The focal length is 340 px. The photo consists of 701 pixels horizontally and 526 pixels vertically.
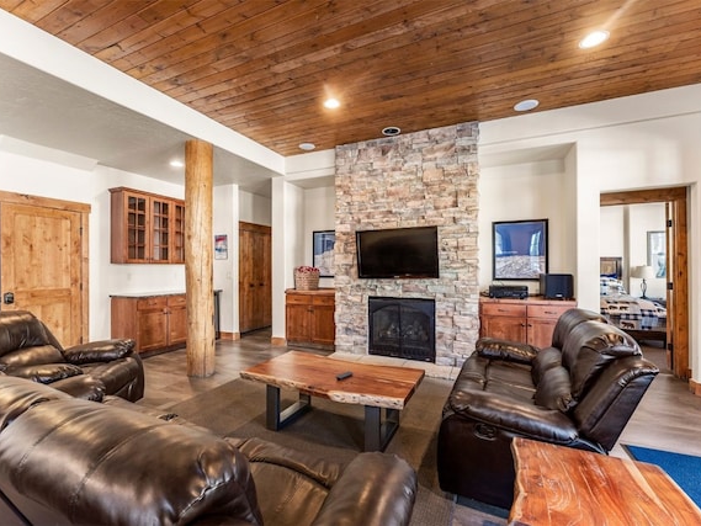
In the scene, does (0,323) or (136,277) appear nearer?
(0,323)

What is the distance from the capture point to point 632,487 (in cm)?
116

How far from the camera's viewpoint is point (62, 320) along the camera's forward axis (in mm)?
4386

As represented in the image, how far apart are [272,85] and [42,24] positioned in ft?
5.63

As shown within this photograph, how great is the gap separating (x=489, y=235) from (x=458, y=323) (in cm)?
144

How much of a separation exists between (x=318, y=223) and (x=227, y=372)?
9.92 ft

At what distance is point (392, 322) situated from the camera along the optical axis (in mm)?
4822

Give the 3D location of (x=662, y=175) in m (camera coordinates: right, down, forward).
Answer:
(3.28, -0.92, 3.60)

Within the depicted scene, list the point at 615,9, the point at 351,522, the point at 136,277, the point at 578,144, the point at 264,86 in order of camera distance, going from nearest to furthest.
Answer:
the point at 351,522 → the point at 615,9 → the point at 264,86 → the point at 578,144 → the point at 136,277

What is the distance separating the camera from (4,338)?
2.48 m

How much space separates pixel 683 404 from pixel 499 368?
1.97 m

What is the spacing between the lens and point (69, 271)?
4476 millimetres

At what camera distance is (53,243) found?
431cm

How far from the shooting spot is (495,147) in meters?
4.28

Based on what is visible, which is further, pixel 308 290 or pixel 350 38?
pixel 308 290

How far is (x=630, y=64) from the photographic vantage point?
3.03 m

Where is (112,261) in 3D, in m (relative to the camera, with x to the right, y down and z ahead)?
(-3.57, -0.02, 4.95)

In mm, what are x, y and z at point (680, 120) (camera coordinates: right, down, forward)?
(3401, -1474, 3527)

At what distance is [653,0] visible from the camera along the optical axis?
7.44ft

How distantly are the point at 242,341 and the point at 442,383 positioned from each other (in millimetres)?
3515

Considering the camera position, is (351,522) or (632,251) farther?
(632,251)

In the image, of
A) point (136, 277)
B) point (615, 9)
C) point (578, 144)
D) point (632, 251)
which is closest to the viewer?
point (615, 9)

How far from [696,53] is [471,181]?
212cm
